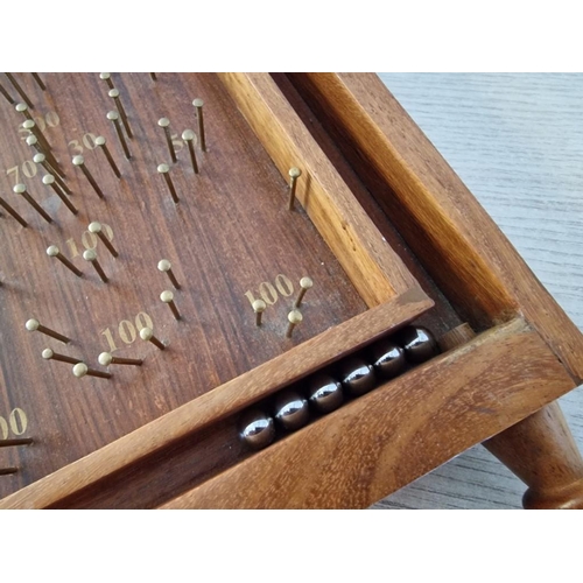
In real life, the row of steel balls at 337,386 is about 6.5 centimetres long.
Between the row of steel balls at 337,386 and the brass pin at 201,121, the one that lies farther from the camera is the brass pin.
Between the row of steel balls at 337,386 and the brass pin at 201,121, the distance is 11.0 centimetres.
